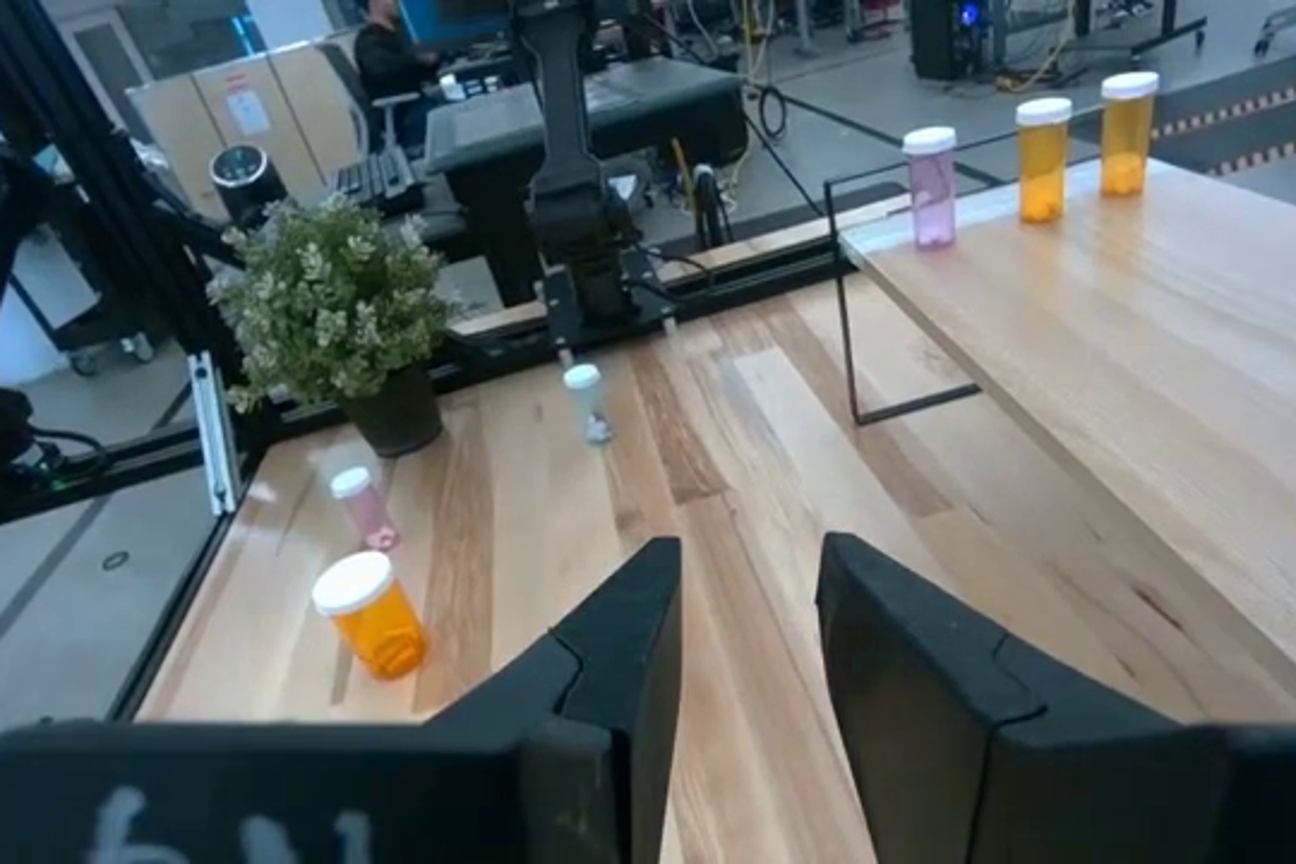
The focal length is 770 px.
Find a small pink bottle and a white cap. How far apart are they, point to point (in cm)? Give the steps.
Small pink bottle: pixel (351, 488), depth ≈ 53.7 cm
White cap: pixel (351, 584), depth ≈ 43.2 cm
Offset in the image plane ≈ 6.5 cm
Depth offset = 53.7 − 43.2 = 10.5 cm
Distance = √(offset in the image plane² + depth offset²) = √(6.5² + 10.5²) = 12.3 cm
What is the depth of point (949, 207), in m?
0.427
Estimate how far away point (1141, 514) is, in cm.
23.7
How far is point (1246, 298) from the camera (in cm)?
32.1
